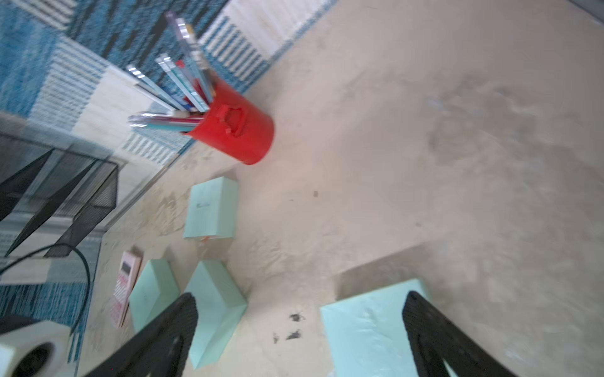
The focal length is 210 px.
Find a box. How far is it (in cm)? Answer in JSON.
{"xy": [215, 195], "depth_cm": 36.1}
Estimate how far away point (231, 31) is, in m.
0.386
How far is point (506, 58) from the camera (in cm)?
21.5
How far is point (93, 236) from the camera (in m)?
0.770
